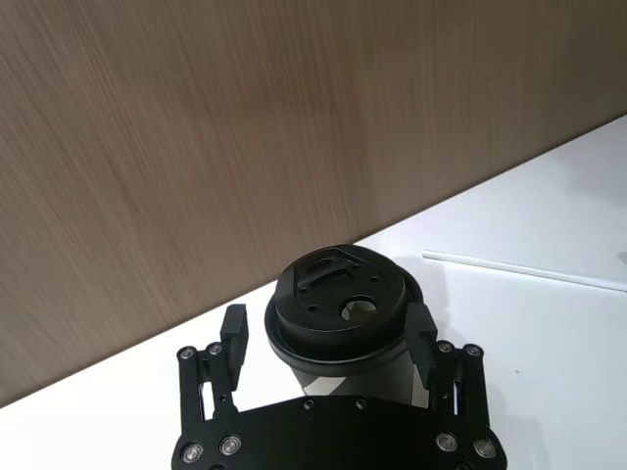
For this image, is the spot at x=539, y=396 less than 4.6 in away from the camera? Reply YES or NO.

NO

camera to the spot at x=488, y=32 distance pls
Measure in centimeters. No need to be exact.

43

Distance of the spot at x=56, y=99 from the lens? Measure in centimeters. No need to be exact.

28

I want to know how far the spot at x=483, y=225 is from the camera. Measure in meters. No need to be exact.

0.42

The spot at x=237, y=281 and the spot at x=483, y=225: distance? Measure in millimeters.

274

